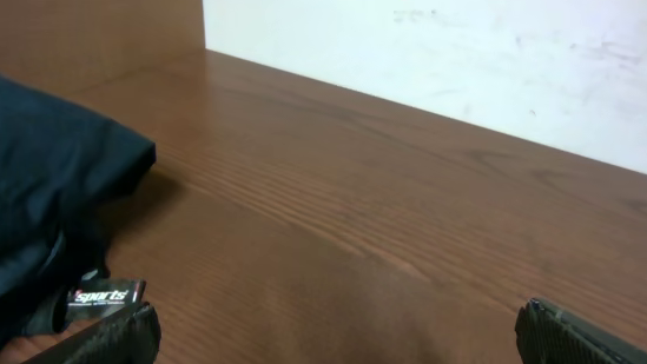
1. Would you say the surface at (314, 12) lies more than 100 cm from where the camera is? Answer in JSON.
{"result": false}
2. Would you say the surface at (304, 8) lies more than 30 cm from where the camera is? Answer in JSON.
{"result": true}
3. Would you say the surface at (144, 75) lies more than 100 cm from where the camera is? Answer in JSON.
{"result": false}
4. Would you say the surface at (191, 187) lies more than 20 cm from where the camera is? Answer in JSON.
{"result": true}
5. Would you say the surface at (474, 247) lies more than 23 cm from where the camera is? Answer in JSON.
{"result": true}
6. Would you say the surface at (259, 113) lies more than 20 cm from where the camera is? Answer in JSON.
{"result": true}
